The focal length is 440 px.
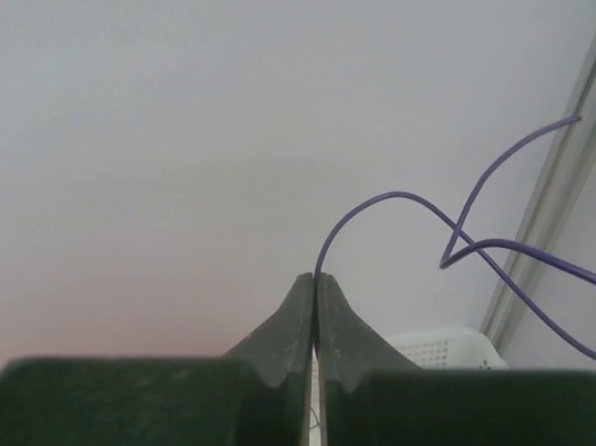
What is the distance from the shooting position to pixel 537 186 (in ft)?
1.527

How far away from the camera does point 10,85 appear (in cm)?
36.1

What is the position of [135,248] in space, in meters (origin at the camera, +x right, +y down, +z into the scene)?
(-0.172, 0.027, 0.474)

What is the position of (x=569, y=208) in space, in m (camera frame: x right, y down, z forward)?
(0.285, -0.015, 0.450)

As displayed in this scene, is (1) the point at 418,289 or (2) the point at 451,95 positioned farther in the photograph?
(1) the point at 418,289

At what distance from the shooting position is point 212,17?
34.2cm

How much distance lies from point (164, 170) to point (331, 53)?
0.183 m

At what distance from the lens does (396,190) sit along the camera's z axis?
1.495 feet

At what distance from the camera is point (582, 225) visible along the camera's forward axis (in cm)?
43.3

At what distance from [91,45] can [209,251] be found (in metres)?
0.226

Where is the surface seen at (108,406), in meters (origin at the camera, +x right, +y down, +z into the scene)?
(-0.014, 0.013, 0.031)

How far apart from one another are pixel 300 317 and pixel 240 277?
42.1 cm

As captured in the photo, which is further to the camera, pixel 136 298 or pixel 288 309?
pixel 136 298

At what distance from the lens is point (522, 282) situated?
1.748ft

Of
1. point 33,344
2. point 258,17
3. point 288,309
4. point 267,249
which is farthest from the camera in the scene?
point 33,344

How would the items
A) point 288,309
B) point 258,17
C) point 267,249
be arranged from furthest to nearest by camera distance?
point 267,249 → point 258,17 → point 288,309

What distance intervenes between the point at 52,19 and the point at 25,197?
0.561 feet

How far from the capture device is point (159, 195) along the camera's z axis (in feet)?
1.425

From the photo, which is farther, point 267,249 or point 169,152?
point 267,249

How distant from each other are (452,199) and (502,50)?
15.6 cm

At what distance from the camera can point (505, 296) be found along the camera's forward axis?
1.840 feet

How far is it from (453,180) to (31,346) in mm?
549

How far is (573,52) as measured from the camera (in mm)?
379
